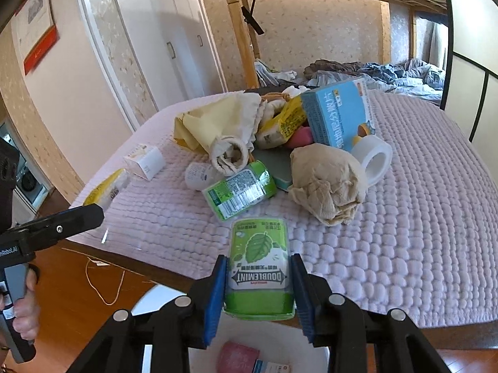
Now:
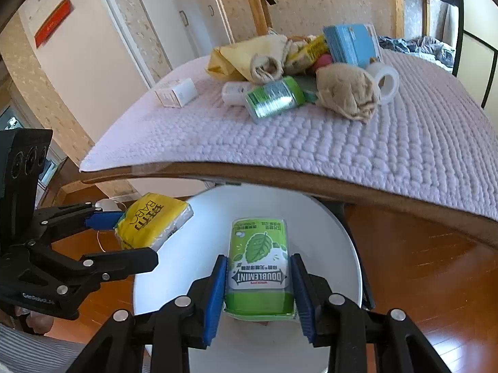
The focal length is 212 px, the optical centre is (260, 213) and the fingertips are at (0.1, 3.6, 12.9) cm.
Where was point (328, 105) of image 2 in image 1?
[302, 204]
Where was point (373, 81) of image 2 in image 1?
[359, 172]
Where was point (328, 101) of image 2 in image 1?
[302, 201]
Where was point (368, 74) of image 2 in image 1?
[354, 160]
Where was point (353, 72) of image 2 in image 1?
[335, 165]
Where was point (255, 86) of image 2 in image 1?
[217, 177]
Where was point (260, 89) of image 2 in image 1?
[223, 183]
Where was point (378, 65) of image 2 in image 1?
[368, 142]
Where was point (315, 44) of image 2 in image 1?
[292, 112]
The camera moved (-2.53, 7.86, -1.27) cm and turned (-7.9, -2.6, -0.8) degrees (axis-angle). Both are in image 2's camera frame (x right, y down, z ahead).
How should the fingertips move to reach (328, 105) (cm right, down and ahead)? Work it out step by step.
Match in image 1: (302, 204)
Lens distortion: too large to triangulate
Depth ≈ 18.8 cm
Right of the camera ≈ 6.9 cm
Down from the camera ≈ -11.0 cm
From the fingertips = (right, down, depth) − fingertips = (6.9, -11.0, 18.8) − (0.1, 3.6, 12.9) = (6.8, -14.6, 5.9) cm
Would the fingertips close on that exact spot? no
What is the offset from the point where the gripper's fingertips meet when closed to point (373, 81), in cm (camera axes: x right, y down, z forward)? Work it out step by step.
Match in image 1: (359, 172)
Lens distortion: too large to triangulate
Depth ≈ 15.4 cm
Right of the camera ≈ 11.0 cm
Down from the camera ≈ -12.8 cm
From the fingertips = (right, down, depth) − fingertips = (11.0, -12.8, 15.4) − (0.1, 3.6, 12.9) = (10.9, -16.4, 2.5) cm
Would the fingertips close on that exact spot? no
